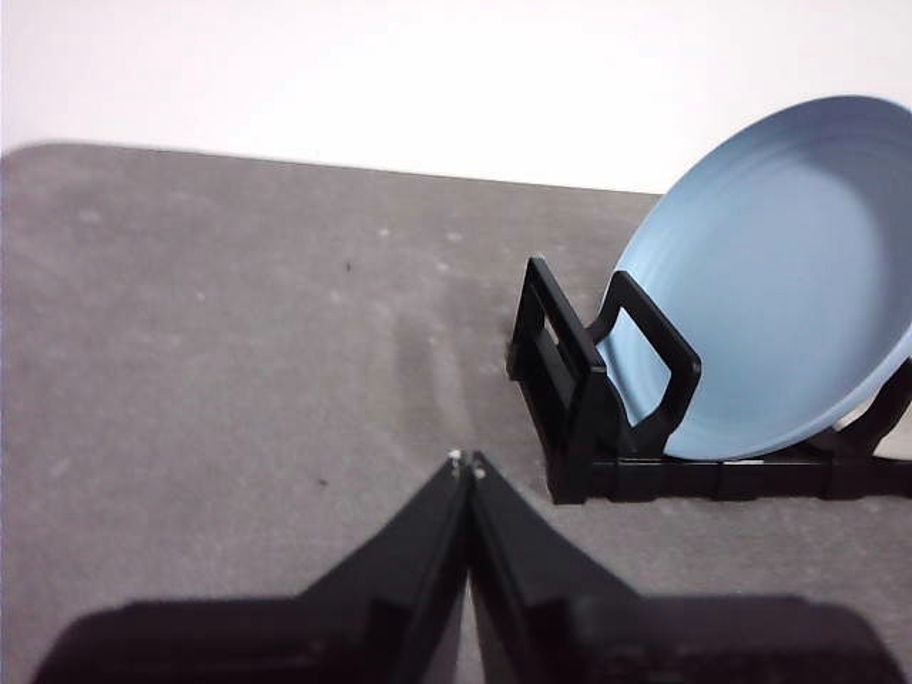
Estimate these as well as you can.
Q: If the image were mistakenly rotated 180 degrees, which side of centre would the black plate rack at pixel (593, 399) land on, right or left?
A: Left
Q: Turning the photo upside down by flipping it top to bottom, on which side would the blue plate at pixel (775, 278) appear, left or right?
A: Right
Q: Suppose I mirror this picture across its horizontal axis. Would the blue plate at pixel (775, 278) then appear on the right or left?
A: Right
